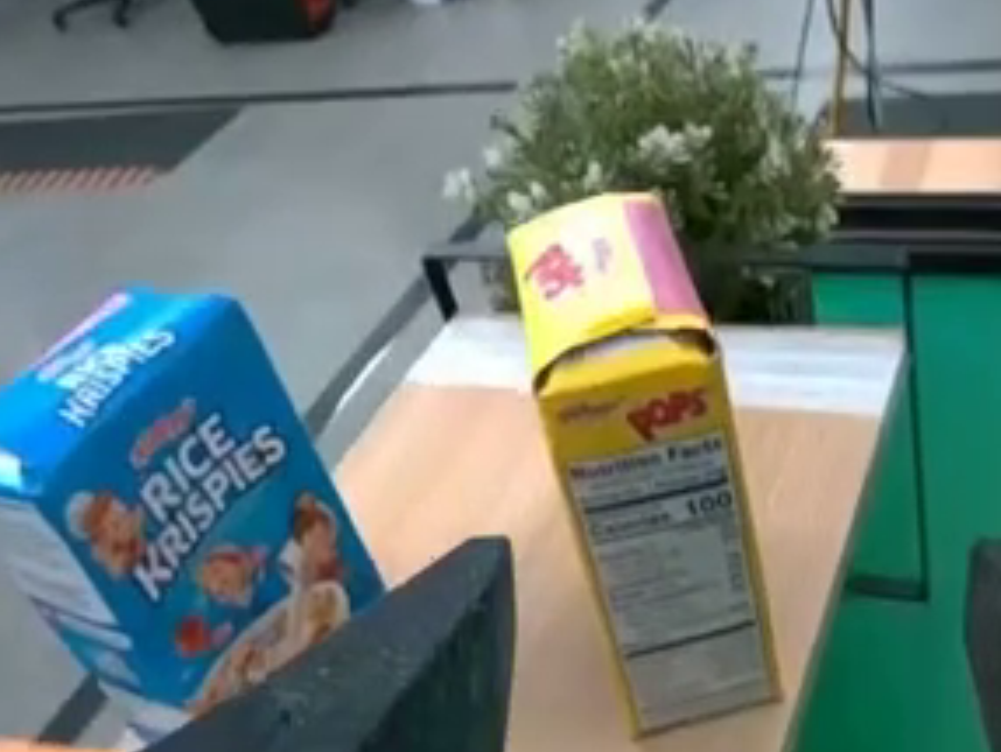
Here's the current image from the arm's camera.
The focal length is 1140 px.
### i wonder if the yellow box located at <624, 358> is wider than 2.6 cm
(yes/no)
Yes.

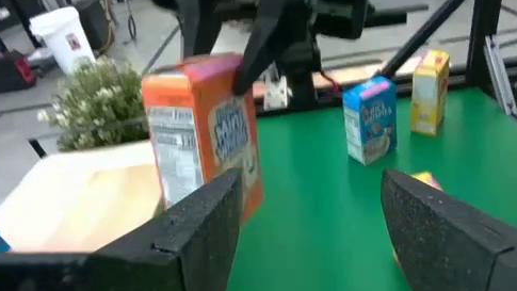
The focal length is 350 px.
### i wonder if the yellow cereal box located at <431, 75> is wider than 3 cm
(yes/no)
Yes.

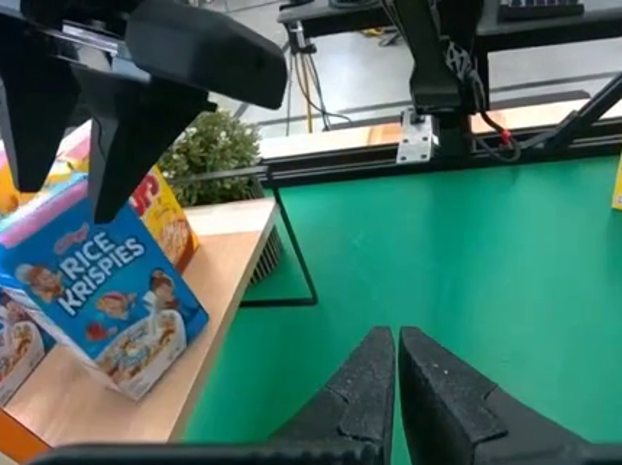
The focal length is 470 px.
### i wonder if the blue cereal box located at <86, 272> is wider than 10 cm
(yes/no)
No.

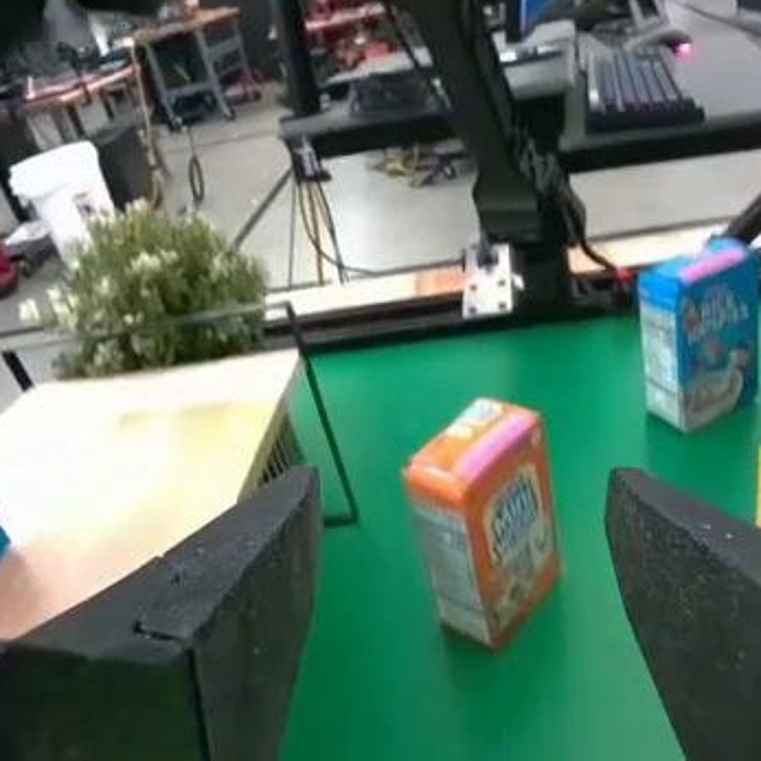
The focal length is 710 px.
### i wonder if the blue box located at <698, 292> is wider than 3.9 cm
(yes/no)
Yes.

